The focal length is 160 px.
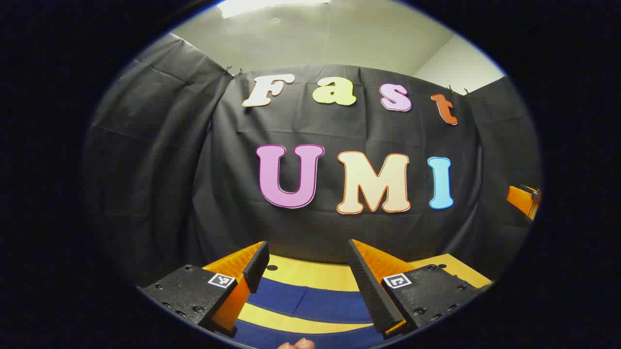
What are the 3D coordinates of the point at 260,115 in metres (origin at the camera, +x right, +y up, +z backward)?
(-0.236, 0.339, -0.663)

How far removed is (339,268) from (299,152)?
0.61m

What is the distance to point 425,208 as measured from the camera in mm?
555

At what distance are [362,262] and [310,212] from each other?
565 millimetres

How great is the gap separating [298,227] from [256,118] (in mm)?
607

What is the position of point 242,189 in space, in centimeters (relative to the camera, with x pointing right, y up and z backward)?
(-30.4, -6.1, -65.3)

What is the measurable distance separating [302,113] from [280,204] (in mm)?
473

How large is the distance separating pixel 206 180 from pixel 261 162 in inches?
12.68

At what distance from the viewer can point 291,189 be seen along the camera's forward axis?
65.6cm

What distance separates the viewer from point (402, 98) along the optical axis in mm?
652

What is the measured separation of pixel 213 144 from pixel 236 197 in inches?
13.24

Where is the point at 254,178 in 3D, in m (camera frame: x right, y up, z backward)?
(-0.246, -0.007, -0.656)

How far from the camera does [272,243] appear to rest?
647mm

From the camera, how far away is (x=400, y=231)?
554 mm

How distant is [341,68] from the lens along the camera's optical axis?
670 mm

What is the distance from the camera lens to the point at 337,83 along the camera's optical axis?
662 mm

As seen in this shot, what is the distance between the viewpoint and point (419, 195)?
575mm

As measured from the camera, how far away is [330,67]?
670 mm
